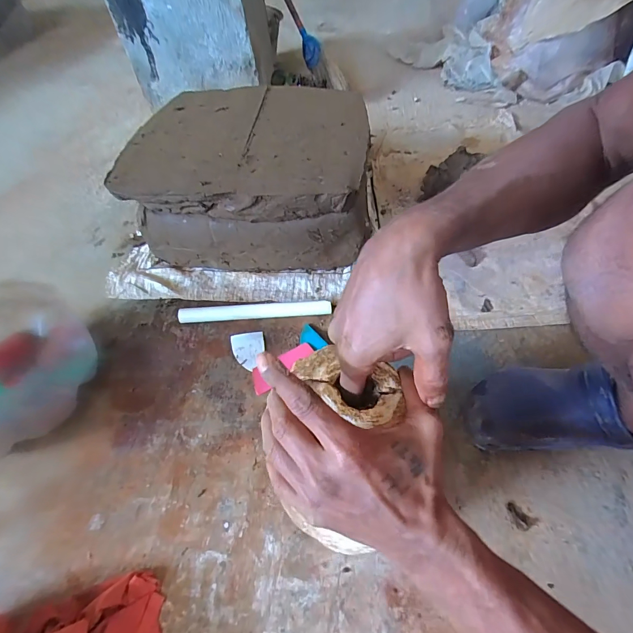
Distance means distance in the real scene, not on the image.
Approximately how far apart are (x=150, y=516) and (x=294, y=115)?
68.8 cm

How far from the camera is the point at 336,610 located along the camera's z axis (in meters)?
0.383

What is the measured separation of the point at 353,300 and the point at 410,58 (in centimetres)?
154.5

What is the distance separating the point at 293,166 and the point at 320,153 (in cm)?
5.8

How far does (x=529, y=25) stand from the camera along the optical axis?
1038 millimetres

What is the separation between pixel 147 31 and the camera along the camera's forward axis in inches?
37.44

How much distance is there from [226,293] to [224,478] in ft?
1.087

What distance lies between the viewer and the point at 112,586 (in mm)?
385

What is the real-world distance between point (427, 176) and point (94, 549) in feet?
3.045

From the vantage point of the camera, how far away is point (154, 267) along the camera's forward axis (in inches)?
28.33

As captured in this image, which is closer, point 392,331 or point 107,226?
point 392,331

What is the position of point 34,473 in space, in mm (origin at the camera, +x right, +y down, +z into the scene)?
(-385, 214, 480)

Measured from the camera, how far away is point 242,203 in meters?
0.555

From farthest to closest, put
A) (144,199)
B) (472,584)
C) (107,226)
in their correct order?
(107,226) → (144,199) → (472,584)

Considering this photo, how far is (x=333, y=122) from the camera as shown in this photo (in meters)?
0.663

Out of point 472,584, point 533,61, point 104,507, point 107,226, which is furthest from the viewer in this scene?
point 533,61

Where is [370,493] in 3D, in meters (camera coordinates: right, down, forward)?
(0.036, 0.116, 0.231)

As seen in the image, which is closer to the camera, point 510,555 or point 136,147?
point 510,555

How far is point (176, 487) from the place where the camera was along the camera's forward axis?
46.4 centimetres

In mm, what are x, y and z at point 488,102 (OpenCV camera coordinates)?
(515, -640, 1050)

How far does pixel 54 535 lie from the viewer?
1.435 feet

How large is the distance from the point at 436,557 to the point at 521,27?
1.434 metres

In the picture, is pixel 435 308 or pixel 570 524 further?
pixel 570 524
